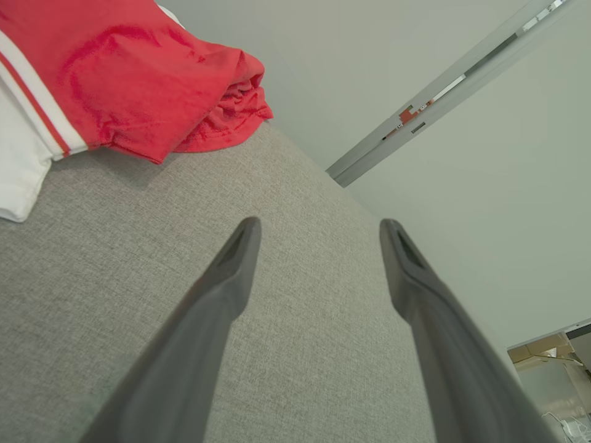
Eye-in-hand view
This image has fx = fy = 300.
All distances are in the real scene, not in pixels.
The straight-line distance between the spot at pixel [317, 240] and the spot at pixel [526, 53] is 61.4cm.
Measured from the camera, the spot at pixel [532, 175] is 70.7cm away.
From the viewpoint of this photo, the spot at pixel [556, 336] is 113.5cm away.
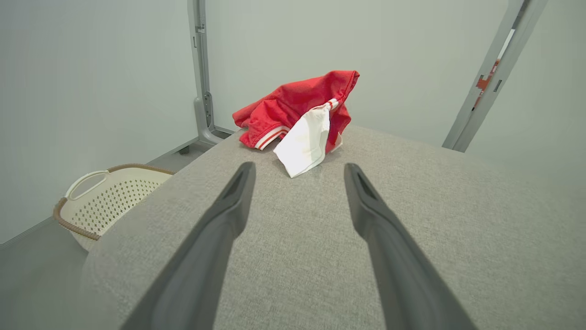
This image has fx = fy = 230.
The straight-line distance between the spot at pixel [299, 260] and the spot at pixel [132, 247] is 17.4cm.
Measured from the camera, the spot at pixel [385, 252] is 7.0cm away.
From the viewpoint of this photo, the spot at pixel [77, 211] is 54.4cm away.
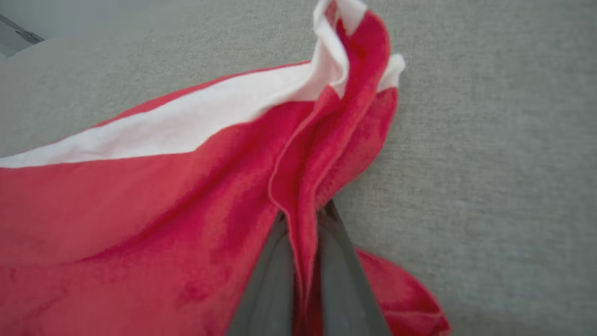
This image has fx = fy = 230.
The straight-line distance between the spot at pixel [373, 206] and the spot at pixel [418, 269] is 2.8cm.
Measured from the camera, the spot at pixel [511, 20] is 11.1cm away.
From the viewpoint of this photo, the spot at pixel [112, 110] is 15.8cm away.
